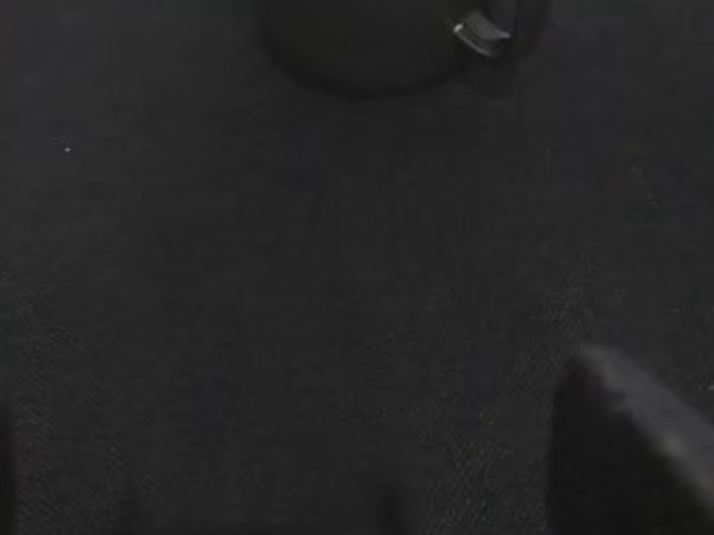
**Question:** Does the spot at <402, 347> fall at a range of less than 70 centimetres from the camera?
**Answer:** yes

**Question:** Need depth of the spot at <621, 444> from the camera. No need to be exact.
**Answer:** 10 centimetres

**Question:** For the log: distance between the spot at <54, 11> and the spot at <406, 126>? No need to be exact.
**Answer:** 13 centimetres

